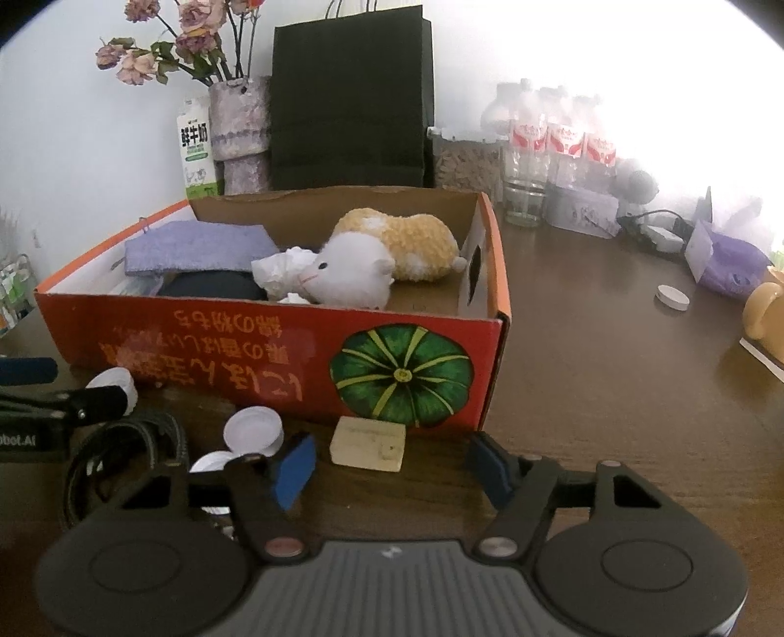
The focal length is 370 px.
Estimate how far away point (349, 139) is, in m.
0.486
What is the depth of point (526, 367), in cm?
22.3
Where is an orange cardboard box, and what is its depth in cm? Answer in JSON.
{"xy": [206, 343], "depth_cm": 16.1}
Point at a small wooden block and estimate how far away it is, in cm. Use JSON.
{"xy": [369, 444], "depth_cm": 16.2}
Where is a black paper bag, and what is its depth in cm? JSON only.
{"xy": [351, 98], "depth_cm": 44.7}
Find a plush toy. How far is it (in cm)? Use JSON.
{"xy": [387, 260], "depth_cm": 23.4}
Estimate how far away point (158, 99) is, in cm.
57.1
